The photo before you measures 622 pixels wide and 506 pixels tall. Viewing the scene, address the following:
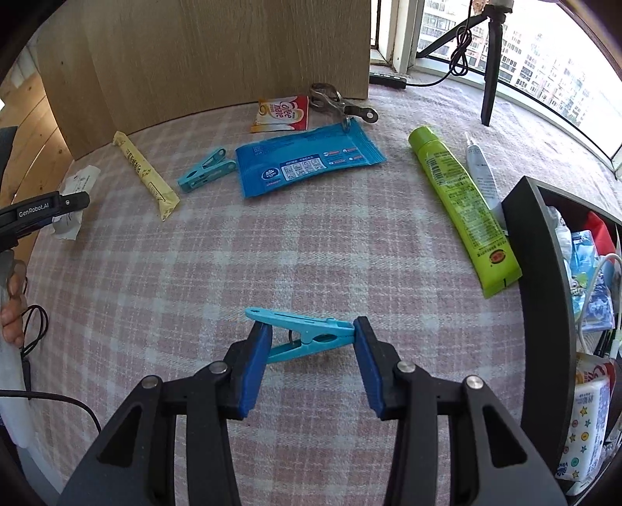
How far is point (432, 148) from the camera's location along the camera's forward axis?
16.8cm

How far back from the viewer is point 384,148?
0.195m

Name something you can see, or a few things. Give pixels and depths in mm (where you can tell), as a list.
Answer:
- bench (272, 253): 160 mm
- black container (544, 273)
- blue clothespin (303, 335): 107 mm

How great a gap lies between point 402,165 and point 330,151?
6.5cm

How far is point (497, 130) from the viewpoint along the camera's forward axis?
0.696ft

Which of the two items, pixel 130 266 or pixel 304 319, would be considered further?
pixel 130 266

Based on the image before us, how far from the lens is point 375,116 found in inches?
7.92

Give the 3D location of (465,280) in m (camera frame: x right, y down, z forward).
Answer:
(0.109, 0.015, 0.144)

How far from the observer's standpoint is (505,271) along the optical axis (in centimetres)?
13.5

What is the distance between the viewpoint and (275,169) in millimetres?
185

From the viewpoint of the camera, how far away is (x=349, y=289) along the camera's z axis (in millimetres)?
148

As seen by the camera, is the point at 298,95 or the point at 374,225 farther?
the point at 298,95

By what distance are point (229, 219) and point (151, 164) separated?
14.9cm

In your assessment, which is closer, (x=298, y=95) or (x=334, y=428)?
(x=334, y=428)

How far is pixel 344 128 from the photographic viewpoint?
0.200 m

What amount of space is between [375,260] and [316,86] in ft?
0.677

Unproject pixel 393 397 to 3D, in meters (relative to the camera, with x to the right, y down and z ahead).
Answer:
(0.026, 0.043, 0.063)

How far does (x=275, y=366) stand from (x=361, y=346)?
62 millimetres
